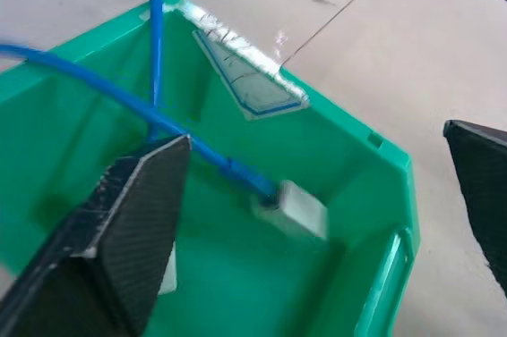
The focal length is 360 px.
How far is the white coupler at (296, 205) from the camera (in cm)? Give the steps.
Physical span: about 2.6 cm
Edge pixels: (280, 230), (306, 191)
Apparent span = sqrt((306 - 280)^2 + (230 - 191)^2) = 47 px
Depth = focal length * physical span / apparent span = 360 * 2.6 / 47 = 19.9 cm
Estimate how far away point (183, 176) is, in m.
0.095
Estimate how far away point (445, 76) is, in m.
0.355
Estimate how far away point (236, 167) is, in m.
0.172
